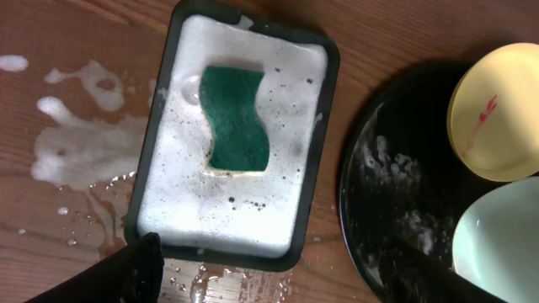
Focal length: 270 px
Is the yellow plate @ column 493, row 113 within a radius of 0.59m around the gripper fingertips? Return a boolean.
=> true
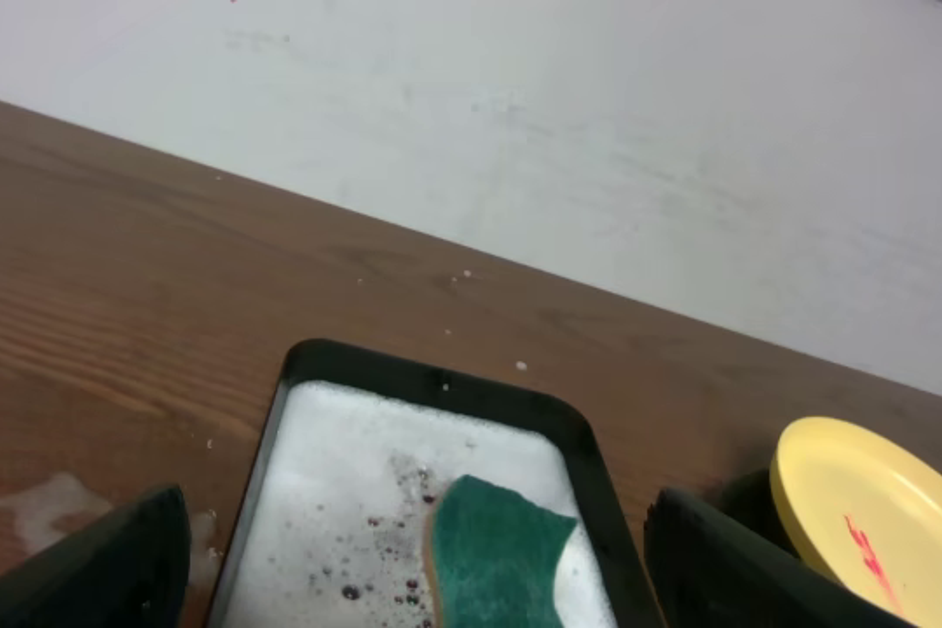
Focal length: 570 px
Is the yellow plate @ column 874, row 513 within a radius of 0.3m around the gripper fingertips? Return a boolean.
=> false
